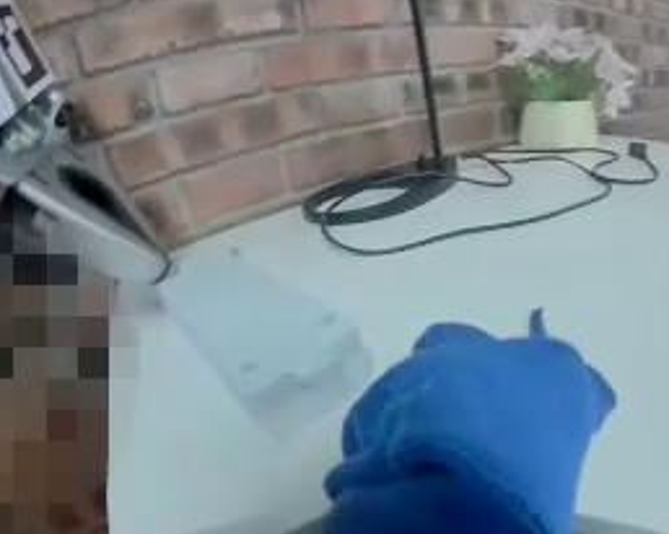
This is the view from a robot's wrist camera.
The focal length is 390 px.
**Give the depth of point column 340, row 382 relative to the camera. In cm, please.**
approx. 17.0 cm

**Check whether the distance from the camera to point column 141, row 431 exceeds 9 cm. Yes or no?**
yes

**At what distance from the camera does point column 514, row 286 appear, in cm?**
approx. 21.6 cm

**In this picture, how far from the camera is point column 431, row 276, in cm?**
approx. 25.2 cm

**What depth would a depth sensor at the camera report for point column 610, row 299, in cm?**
approx. 17.8 cm

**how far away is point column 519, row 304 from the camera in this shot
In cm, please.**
approx. 19.8 cm

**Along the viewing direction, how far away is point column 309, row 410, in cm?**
approx. 16.5 cm

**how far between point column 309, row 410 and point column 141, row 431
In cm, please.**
approx. 8.9 cm

